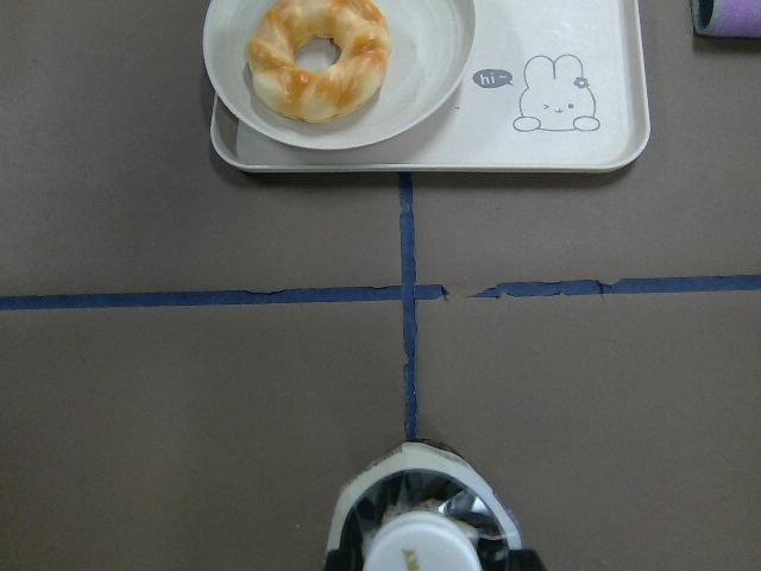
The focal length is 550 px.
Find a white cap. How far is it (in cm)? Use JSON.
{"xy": [442, 544], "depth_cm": 16.8}
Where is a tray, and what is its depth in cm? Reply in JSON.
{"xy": [551, 98], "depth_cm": 39.8}
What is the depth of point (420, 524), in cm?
17.1
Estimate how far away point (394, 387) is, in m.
0.356
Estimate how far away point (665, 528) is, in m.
0.323
